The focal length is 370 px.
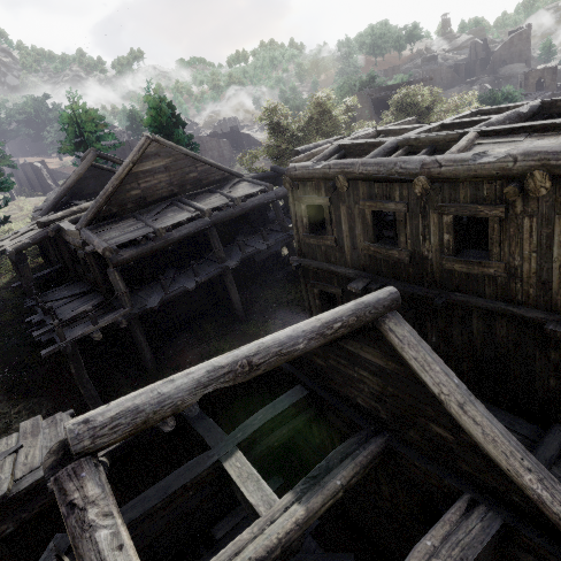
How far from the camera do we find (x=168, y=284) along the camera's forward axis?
16.6m

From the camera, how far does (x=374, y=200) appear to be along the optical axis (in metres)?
8.54

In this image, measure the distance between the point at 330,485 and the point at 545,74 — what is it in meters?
94.5

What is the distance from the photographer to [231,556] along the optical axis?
582 centimetres

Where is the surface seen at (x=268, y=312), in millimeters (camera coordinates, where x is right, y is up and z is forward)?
(-556, -1546, 18896)

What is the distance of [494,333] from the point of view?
24.5 feet

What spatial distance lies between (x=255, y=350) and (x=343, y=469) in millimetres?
3196

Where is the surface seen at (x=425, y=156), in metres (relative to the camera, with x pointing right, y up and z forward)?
(3.02, 2.57, 7.29)

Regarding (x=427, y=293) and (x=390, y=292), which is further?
(x=427, y=293)

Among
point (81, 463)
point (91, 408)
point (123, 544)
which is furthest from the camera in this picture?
point (91, 408)

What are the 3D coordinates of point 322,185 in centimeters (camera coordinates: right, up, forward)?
(116, 259, 976)

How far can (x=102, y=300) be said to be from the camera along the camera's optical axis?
1647 centimetres

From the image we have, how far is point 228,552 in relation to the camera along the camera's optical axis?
5.88m

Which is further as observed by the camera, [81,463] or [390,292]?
[390,292]

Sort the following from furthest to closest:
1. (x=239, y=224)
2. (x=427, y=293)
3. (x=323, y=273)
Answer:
(x=239, y=224) → (x=323, y=273) → (x=427, y=293)

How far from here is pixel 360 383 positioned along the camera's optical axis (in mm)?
7407

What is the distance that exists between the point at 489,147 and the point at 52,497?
1185 centimetres

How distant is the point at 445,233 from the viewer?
7.42m

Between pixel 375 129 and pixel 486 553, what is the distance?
1192 cm

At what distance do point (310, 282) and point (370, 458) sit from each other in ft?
19.1

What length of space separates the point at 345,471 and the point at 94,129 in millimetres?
42414

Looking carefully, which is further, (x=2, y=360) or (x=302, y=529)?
(x=2, y=360)

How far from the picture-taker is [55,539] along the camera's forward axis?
660 centimetres
